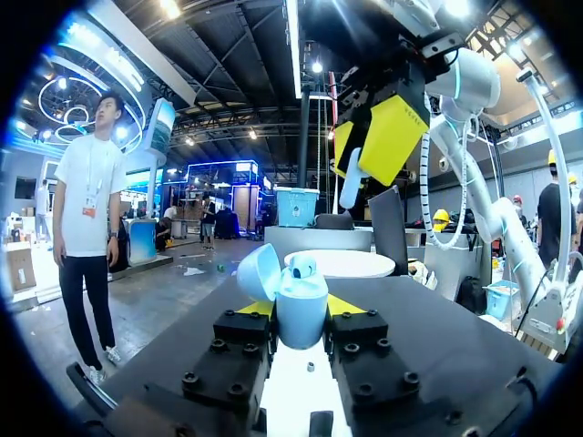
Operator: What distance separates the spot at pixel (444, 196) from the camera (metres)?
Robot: Roughly 3.92 m
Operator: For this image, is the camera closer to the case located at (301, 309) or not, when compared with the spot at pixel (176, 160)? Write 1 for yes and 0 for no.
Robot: 1
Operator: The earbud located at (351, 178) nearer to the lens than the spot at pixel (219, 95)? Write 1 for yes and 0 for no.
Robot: 1
